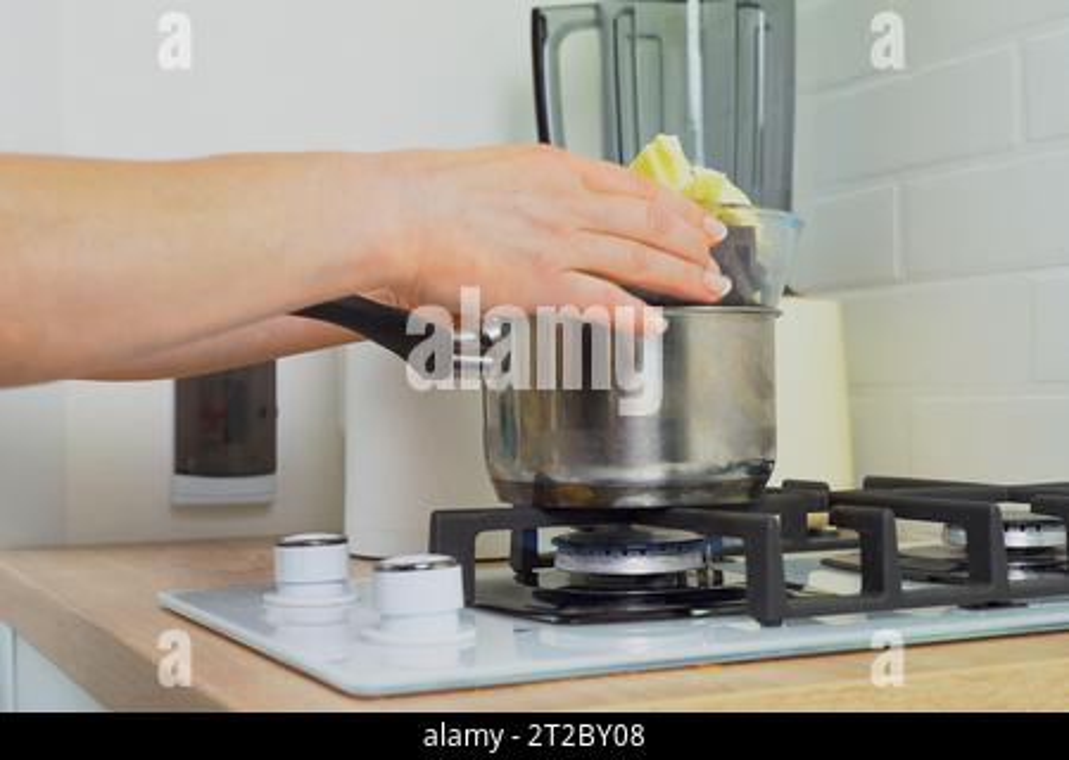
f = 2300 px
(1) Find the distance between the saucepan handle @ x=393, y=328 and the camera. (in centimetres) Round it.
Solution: Roughly 129 centimetres.
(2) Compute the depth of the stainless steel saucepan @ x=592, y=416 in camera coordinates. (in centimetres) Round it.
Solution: Maybe 124 centimetres.
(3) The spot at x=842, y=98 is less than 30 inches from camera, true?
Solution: no
